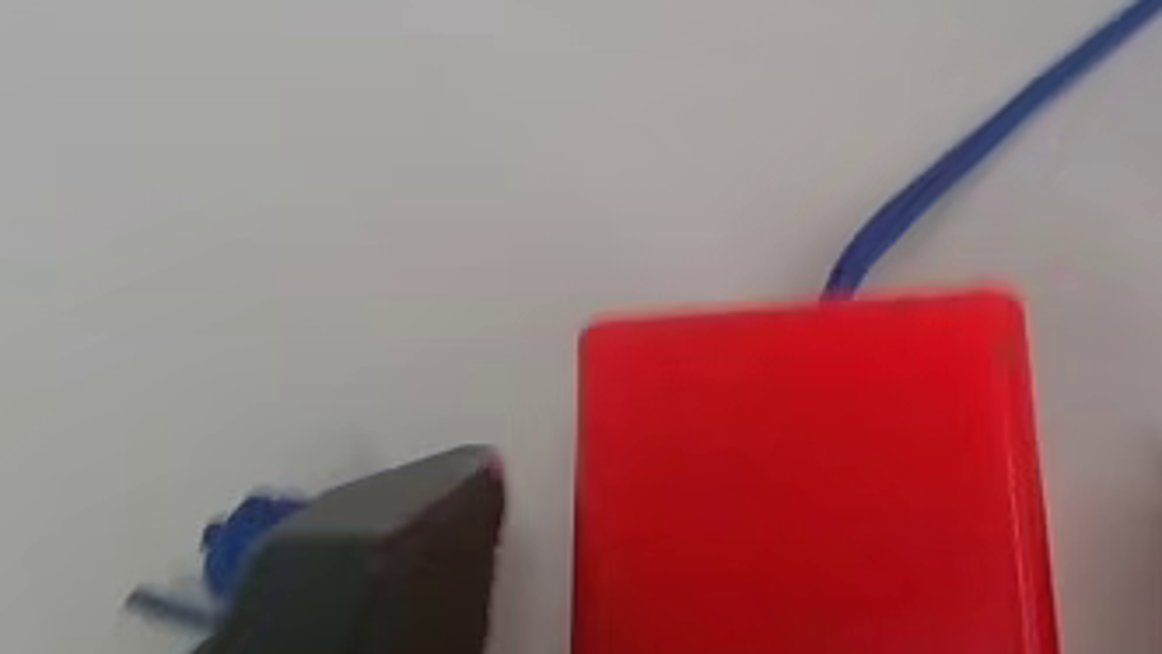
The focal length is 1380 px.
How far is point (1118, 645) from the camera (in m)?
0.105
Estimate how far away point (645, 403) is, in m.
0.091
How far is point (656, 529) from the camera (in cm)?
9.2
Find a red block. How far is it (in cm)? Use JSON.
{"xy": [813, 529], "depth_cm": 9.0}
